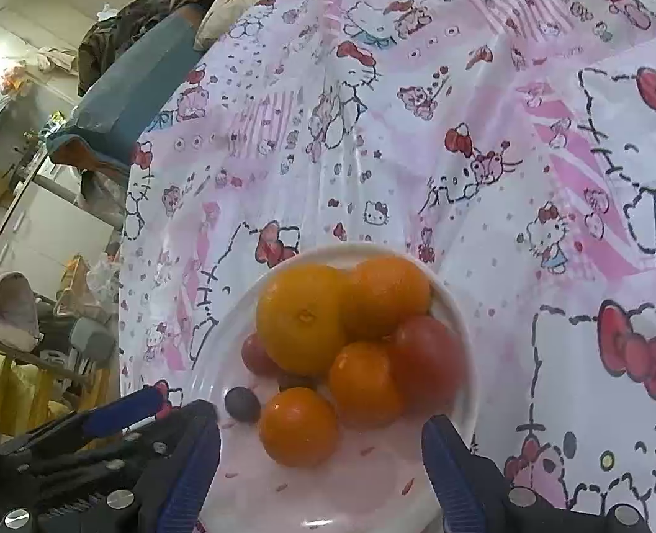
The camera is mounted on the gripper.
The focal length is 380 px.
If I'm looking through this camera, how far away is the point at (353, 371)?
approximately 17.5 centimetres

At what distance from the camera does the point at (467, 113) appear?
approximately 23.0 centimetres

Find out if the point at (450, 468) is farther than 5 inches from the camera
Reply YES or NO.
NO

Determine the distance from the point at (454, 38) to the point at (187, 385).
approximately 37.7 centimetres

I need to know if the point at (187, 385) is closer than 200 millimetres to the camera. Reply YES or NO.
NO

